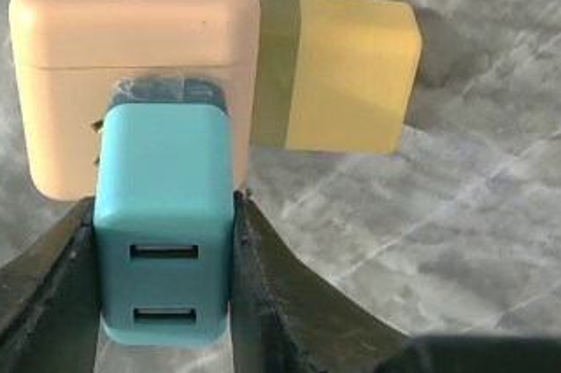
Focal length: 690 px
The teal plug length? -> 5.7 cm
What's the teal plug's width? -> 2.5 cm
